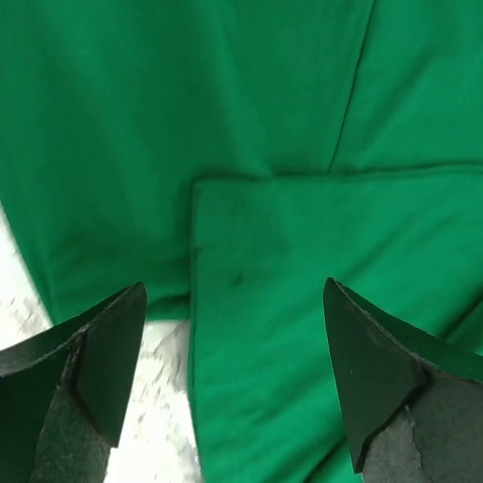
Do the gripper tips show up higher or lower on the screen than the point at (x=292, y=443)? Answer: Higher
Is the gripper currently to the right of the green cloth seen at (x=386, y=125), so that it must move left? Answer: No
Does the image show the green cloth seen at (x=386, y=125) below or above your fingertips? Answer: Above
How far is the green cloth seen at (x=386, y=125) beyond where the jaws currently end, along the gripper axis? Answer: Approx. 64 mm
